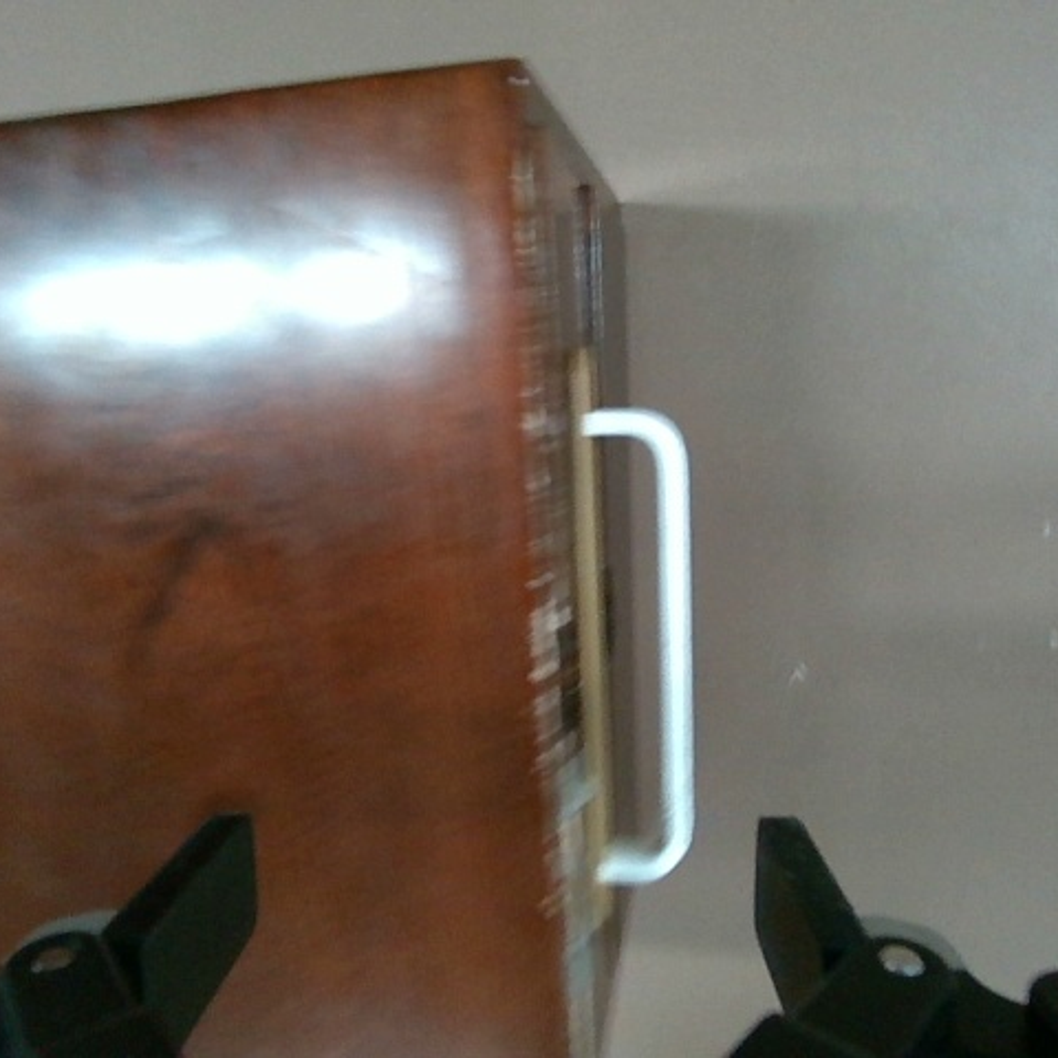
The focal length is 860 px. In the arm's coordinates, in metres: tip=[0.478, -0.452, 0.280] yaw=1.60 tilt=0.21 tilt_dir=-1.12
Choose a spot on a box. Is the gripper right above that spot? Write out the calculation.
Box: at (177, 552)
Spot straight below the gripper: (580, 698)
Error right in the image ≈ -0.117 m
Error up in the image ≈ 0.044 m
Image right, in the arm's axes = (cos(yaw), sin(yaw)) = (cos(1.60), sin(1.60)) = (-0.029, 1.000)
Image up, in the arm's axes = (-sin(yaw), cos(yaw)) = (-1.000, -0.029)
Move = error right × image right + error up × image up = -0.117 × (-0.029, 1.000) + 0.044 × (-1.000, -0.029) = (-0.041, -0.118) m
New position = tip + move = (0.478, -0.452) + (-0.041, -0.118) = (0.437, -0.570) m
Distance to move = √((-0.041)² + (-0.118)²) = 0.125 m
Lined up (within 0.02 m)? 0.125 ≥ 0.02, so no
